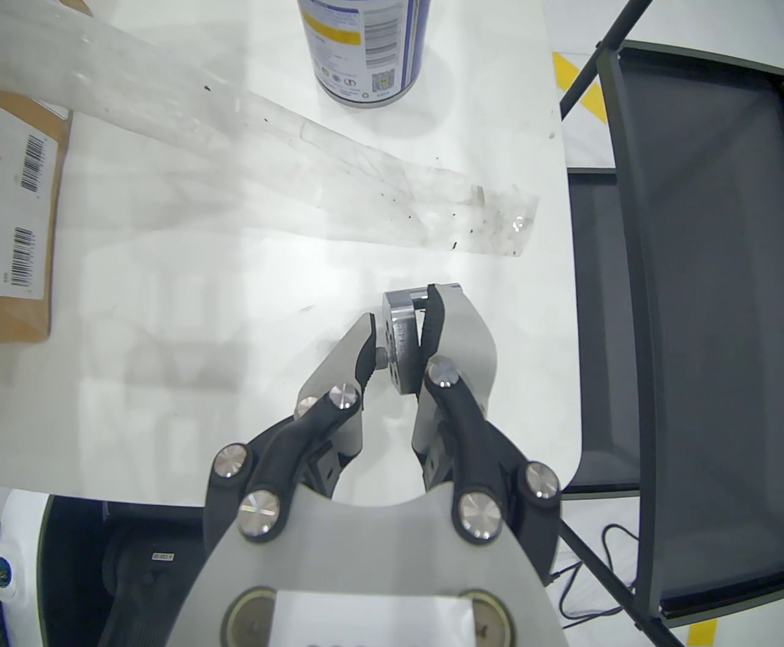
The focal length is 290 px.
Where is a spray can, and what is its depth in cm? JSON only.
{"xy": [365, 46], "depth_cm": 12.8}
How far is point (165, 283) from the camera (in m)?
0.166
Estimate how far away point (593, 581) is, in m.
0.701
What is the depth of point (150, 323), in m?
0.165
